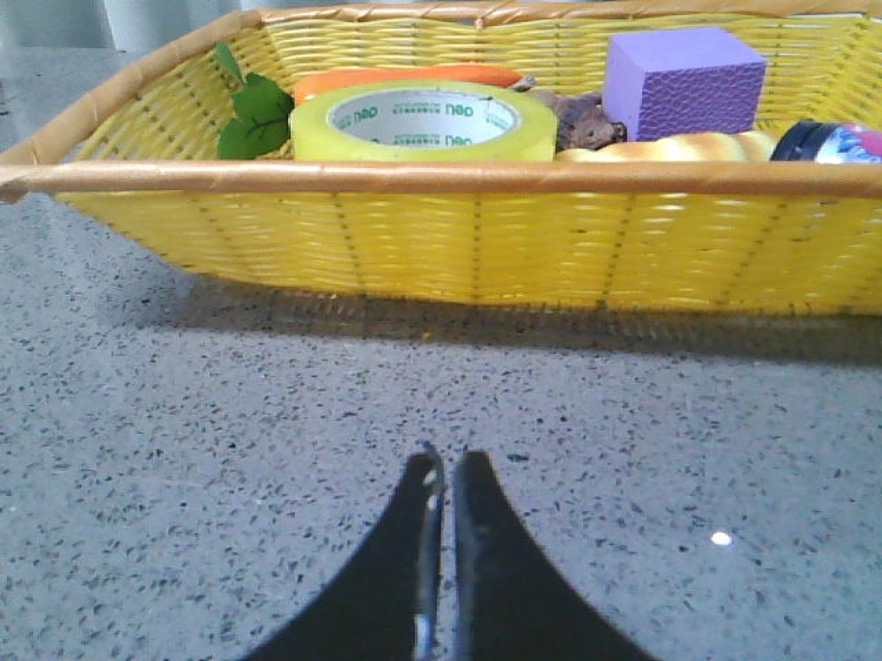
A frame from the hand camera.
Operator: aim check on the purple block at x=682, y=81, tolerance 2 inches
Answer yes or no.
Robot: no
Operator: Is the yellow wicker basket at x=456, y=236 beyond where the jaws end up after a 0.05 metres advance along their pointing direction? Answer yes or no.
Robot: yes
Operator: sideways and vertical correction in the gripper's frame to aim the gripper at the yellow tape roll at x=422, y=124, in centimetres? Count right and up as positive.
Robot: -1, 4
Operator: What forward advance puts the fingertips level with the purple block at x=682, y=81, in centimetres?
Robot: 24
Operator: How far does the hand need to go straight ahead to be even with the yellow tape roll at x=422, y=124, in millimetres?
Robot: 232
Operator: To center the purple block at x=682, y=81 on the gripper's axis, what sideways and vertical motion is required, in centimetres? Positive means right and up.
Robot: 11, 6
